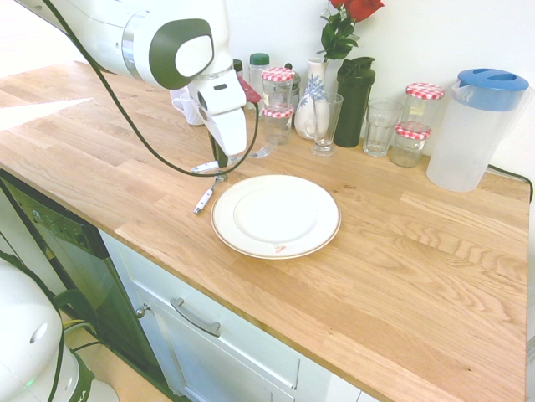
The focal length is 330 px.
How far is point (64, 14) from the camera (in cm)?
39.2
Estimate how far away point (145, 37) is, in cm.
39.0
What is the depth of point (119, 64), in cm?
43.4
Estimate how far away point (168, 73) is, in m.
0.412
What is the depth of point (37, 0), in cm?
36.0
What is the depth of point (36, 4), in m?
0.364
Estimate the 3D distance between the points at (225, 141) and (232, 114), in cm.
4.3
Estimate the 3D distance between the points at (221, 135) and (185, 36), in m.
0.156
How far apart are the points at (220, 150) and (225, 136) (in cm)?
11.9
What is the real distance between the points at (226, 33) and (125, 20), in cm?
13.8
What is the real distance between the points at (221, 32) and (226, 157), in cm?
24.8
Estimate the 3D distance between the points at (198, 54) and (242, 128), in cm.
13.3
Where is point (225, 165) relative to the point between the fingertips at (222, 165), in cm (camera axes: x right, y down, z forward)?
0.6, 0.1, -0.8
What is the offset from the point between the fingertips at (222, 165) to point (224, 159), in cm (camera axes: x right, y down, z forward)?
0.7, -0.9, -2.3
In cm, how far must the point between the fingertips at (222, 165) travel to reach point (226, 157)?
3.0
